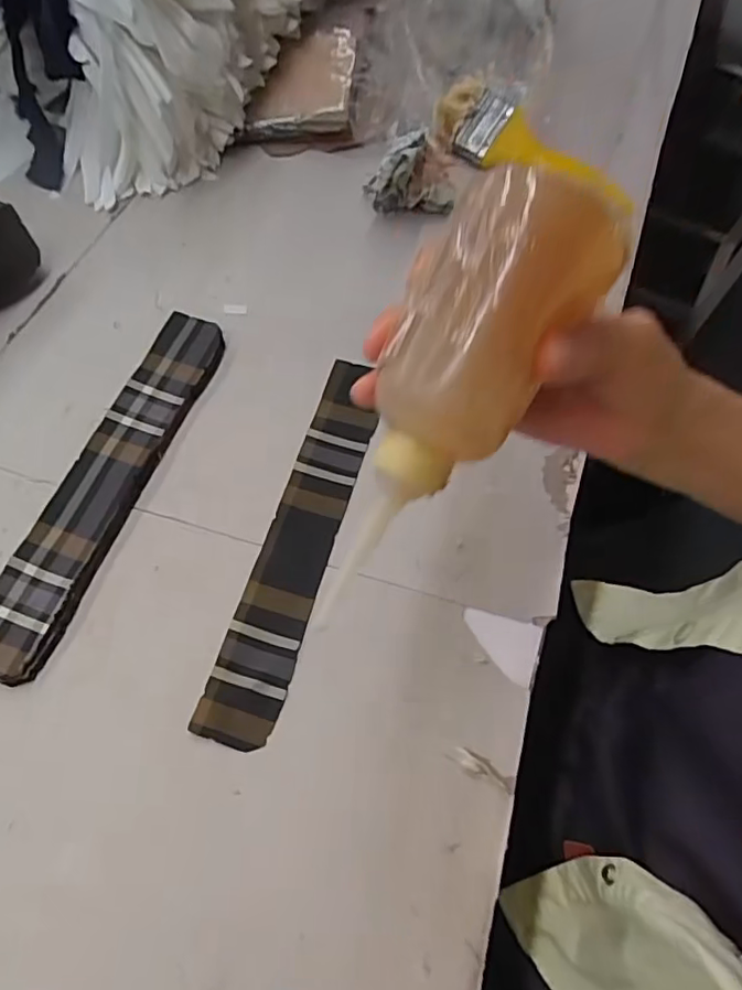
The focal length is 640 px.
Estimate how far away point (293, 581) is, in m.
0.374
